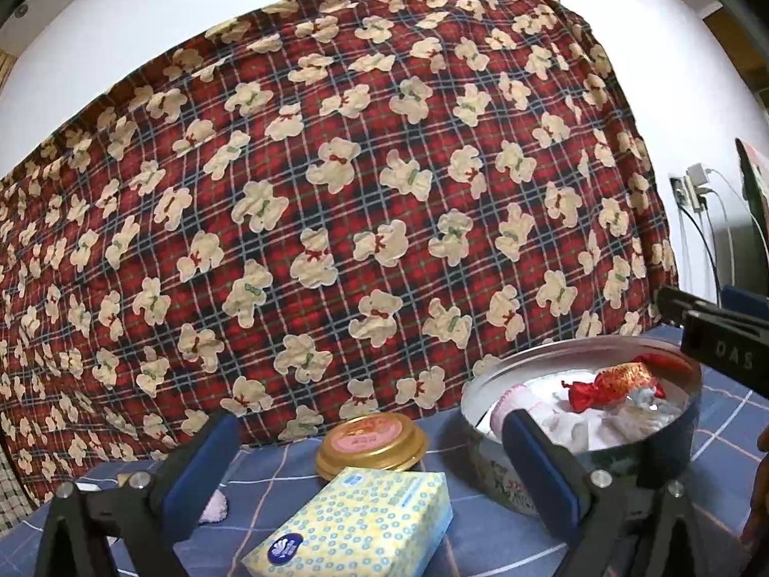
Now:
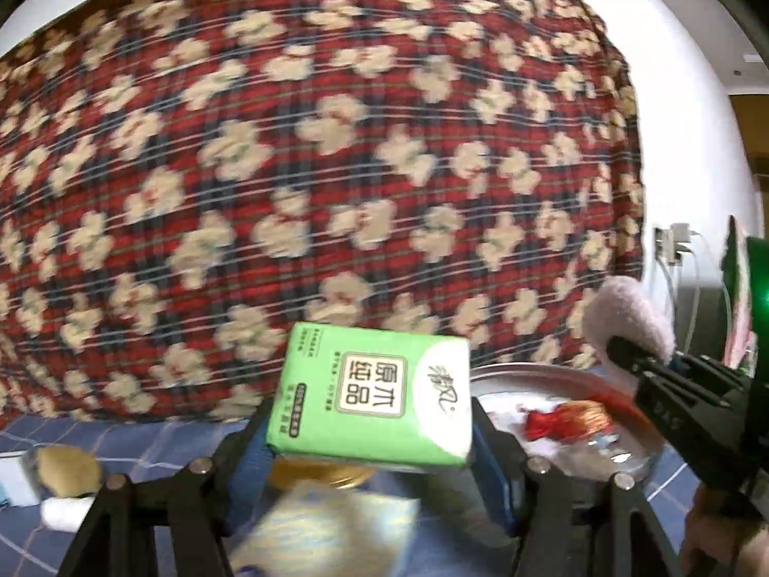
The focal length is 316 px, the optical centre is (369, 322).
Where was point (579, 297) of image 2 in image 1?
[610, 267]
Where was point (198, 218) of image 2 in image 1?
[240, 268]
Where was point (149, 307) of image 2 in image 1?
[211, 349]
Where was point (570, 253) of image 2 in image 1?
[586, 226]
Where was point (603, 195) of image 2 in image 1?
[606, 160]
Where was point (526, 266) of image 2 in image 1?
[545, 249]
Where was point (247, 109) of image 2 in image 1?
[260, 170]
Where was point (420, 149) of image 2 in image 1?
[416, 168]
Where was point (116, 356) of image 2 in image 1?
[187, 395]
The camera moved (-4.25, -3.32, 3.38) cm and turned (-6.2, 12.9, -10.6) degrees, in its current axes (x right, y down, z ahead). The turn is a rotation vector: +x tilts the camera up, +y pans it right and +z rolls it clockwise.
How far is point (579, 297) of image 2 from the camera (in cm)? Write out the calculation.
Match in image 1: (610, 267)
Lens distortion: too large to triangulate
Depth by eye ≈ 46.7 cm
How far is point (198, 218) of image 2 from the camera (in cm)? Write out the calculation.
Match in image 1: (240, 268)
Lens distortion: too large to triangulate
Depth by eye ≈ 29.0 cm
